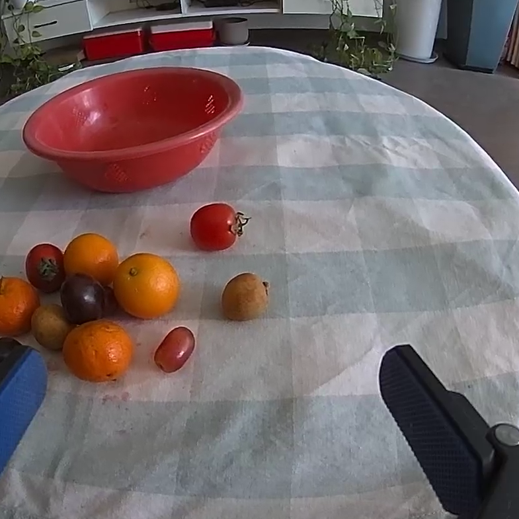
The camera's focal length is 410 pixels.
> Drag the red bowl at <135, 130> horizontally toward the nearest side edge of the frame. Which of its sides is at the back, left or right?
right
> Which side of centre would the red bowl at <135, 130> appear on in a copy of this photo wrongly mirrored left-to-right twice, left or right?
left
